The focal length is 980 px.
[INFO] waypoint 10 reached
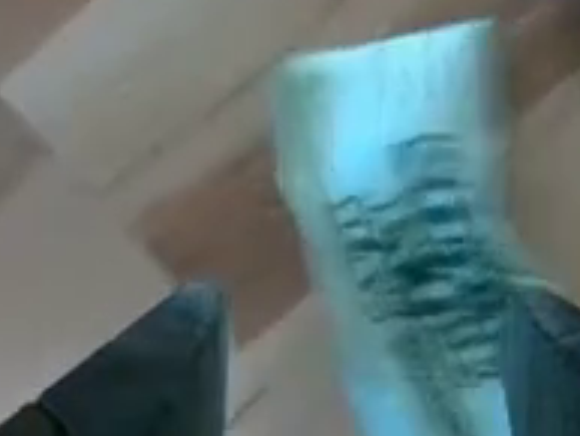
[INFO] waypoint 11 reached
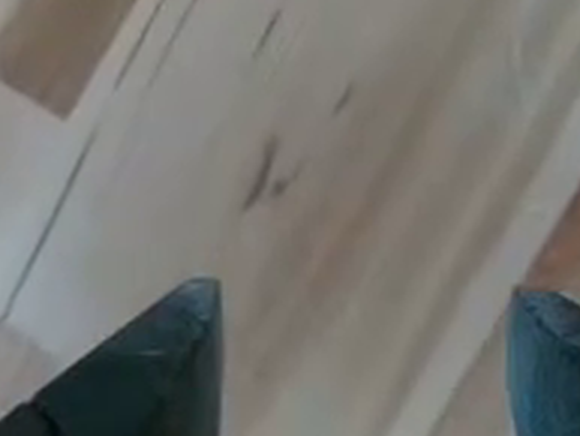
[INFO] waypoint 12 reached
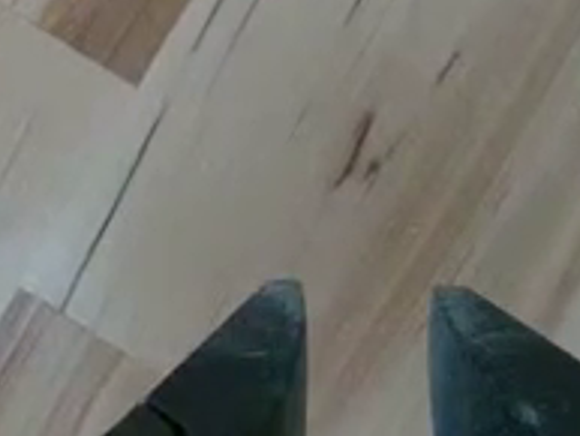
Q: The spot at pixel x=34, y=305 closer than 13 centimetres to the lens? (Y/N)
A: N
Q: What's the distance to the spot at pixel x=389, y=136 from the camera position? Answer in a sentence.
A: The spot at pixel x=389, y=136 sits about 16.3 centimetres away.
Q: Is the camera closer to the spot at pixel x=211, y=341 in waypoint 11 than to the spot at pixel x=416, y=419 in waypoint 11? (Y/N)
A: Y
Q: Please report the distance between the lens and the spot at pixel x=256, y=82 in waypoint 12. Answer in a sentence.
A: The spot at pixel x=256, y=82 in waypoint 12 sits about 16.4 centimetres away.
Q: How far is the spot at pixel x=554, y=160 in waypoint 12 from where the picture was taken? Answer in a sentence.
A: That's 16.1 centimetres.
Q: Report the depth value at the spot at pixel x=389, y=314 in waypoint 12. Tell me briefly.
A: Depth: 16.5 centimetres.
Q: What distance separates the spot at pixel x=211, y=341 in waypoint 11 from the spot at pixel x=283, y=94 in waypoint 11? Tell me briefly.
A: About 9.1 centimetres, straight-line.
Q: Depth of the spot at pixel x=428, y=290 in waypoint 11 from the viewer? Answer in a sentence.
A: I'd say 18.3 centimetres.
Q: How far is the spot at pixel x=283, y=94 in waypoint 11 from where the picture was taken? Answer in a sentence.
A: Its depth is about 18.2 centimetres.
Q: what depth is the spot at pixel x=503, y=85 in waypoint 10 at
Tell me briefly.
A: Close to 11.7 centimetres.
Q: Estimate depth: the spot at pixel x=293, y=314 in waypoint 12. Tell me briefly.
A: 10.0 centimetres from the camera.
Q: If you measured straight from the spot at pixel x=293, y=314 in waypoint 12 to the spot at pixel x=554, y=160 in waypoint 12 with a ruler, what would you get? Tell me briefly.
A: Somewhere around 7.7 centimetres.
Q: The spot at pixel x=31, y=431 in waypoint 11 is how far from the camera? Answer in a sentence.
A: It's 7.1 centimetres away.
